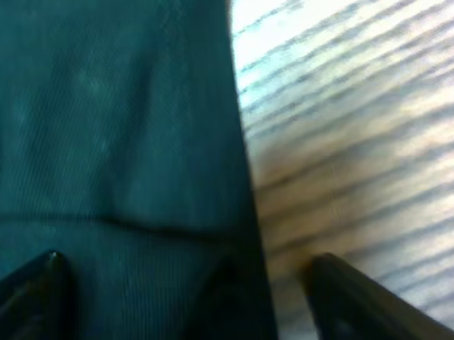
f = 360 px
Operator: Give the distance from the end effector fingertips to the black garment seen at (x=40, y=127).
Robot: 61 mm
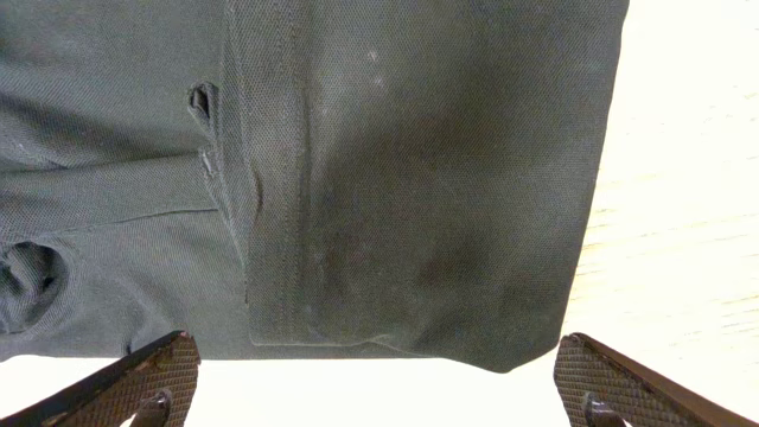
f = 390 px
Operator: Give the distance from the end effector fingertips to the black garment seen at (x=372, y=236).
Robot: 78 mm
